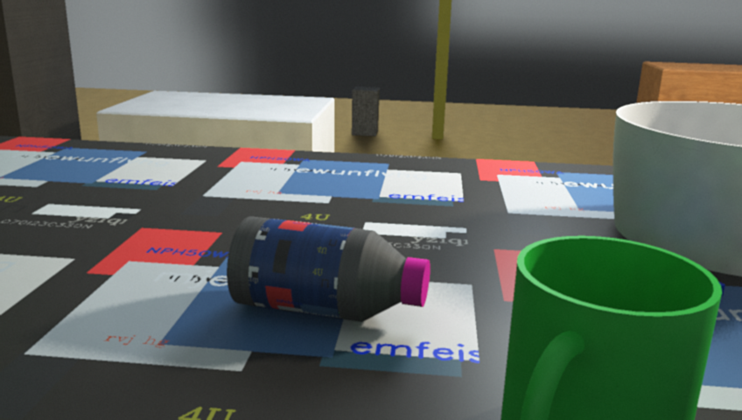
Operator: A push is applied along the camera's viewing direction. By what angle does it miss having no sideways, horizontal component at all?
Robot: 71°
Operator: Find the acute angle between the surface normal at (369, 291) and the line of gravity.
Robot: 88°
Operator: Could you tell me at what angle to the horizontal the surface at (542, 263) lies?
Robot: 90°
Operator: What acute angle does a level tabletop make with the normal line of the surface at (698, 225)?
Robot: 8°
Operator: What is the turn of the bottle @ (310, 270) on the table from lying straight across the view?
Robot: 15°
